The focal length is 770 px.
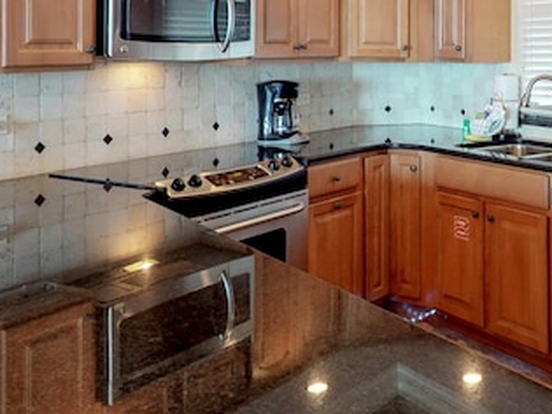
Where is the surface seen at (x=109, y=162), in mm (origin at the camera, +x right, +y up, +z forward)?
(-738, 203, 3579)

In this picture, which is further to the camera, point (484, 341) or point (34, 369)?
point (484, 341)

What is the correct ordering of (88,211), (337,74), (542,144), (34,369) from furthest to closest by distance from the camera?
(337,74), (542,144), (88,211), (34,369)

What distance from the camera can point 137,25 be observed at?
3137 mm

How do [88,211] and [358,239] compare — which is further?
[358,239]

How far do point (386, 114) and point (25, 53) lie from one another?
252 centimetres

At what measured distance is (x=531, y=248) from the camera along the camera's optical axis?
342 cm

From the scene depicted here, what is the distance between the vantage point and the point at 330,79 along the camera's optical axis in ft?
15.1

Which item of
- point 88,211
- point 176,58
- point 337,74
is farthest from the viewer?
point 337,74

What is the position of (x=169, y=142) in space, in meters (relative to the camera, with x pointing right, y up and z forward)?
(-0.51, 0.31, 3.82)

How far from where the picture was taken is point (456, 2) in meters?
4.12

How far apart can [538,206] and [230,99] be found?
5.50ft

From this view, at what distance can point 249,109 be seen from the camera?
13.7 feet

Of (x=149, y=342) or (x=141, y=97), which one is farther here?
(x=141, y=97)

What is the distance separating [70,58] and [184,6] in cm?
57

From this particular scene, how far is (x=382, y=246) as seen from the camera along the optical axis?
4.15m

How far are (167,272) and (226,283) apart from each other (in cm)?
18

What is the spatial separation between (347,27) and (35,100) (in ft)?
5.66

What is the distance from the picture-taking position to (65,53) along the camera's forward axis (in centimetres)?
300

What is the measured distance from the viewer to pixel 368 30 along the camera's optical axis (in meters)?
4.21

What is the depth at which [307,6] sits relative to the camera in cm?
398

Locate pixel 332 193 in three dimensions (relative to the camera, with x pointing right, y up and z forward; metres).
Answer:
(0.28, 0.07, 3.81)

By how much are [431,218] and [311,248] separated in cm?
70
